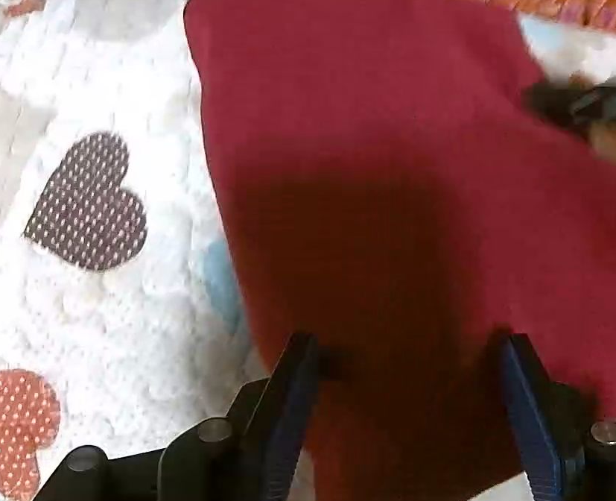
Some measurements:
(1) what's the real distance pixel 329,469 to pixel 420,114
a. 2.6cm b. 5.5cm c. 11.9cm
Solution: c
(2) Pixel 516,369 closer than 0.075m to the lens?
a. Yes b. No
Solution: b
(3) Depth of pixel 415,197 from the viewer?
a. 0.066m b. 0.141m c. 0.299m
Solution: b
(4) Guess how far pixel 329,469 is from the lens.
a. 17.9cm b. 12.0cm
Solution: b
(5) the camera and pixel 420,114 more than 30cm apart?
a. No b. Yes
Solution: a
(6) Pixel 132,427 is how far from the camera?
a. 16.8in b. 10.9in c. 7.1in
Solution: c
